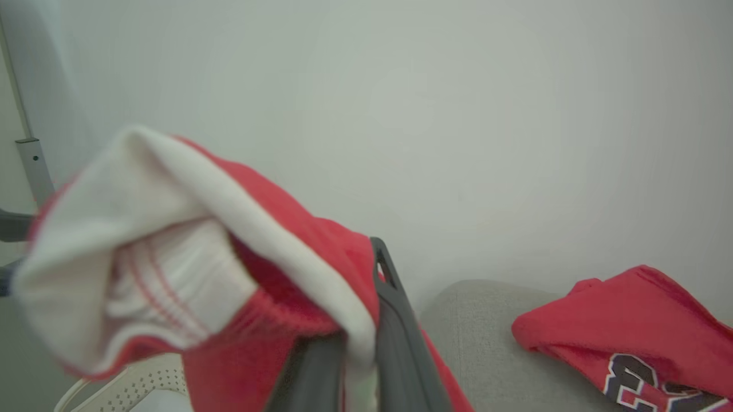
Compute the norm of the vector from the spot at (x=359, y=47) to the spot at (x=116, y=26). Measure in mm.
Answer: 629 mm
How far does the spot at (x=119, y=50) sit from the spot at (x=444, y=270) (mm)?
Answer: 957 mm
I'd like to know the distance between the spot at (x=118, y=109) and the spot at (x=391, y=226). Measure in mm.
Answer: 803 mm
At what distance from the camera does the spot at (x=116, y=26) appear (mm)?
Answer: 638 mm
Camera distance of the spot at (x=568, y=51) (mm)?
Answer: 415 mm
